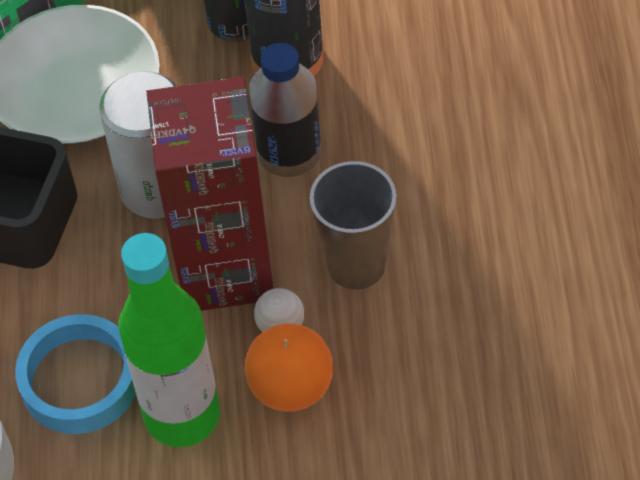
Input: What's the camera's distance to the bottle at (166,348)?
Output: About 1.25 m
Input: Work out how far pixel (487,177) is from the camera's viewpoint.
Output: About 1.49 m
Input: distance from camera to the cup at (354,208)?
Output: About 1.42 m
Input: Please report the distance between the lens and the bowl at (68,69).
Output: About 1.57 m
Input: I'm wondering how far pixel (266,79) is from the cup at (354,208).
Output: About 0.12 m
